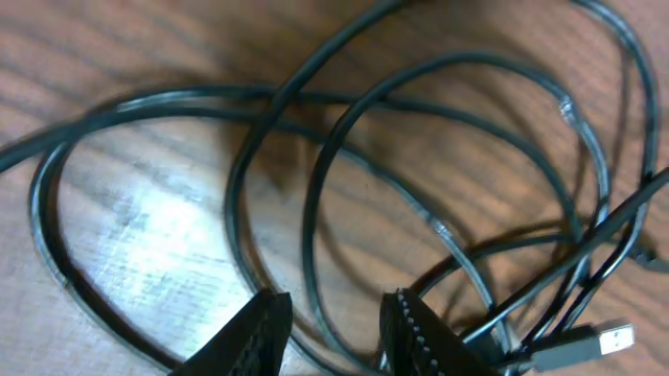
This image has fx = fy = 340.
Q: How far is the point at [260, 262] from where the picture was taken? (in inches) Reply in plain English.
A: Seen from the camera, the point at [260, 262] lies at a depth of 5.1 inches.
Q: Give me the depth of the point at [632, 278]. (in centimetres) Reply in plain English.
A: The point at [632, 278] appears at a camera distance of 17.8 centimetres.
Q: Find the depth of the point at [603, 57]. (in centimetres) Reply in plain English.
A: The point at [603, 57] appears at a camera distance of 13.7 centimetres.
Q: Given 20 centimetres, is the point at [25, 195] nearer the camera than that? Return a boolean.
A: true
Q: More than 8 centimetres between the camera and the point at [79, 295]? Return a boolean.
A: true
